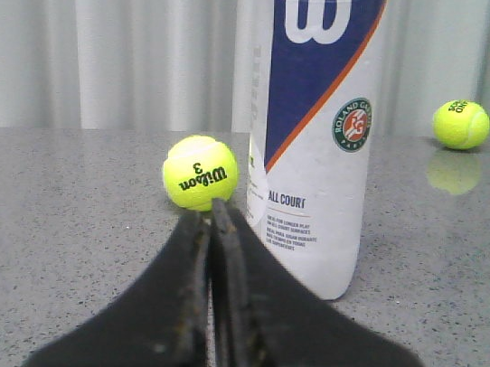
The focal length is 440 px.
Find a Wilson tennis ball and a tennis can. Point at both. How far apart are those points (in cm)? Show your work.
Wilson tennis ball: at (200, 174), depth: about 37.4 cm
Tennis can: at (318, 121), depth: about 24.1 cm
Gap in the image plane: about 7.8 cm
Depth gap = 37.4 - 24.1 = 13.3 cm
Distance = sqrt(gap in the image plane^2 + depth gap^2) = sqrt(7.8^2 + 13.3^2) = 15.4 cm
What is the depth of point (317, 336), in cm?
6.2
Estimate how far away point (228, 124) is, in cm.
69.5
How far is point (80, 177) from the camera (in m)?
0.48
